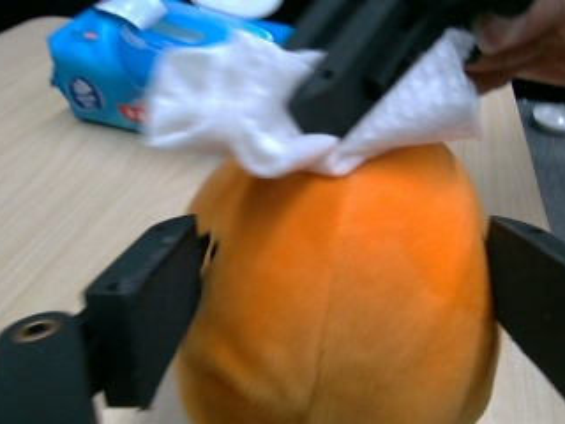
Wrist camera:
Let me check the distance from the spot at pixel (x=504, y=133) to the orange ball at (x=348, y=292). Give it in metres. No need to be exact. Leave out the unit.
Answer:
0.29
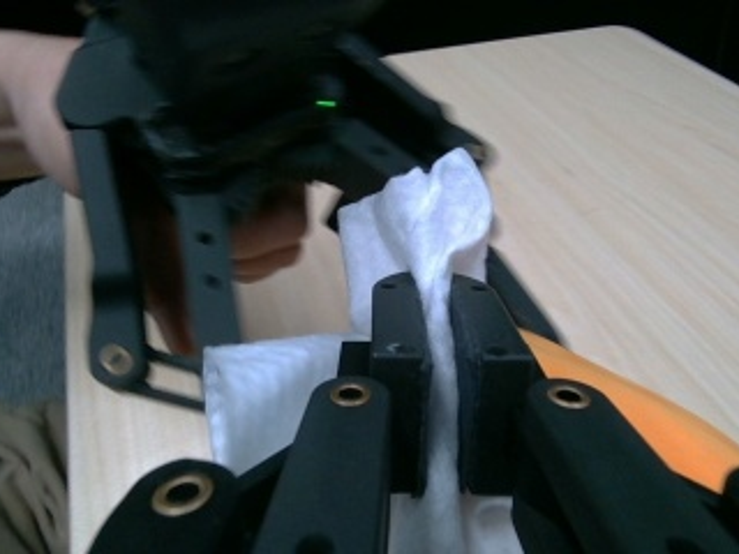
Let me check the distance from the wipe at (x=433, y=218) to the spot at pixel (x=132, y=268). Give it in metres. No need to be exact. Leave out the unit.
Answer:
0.07
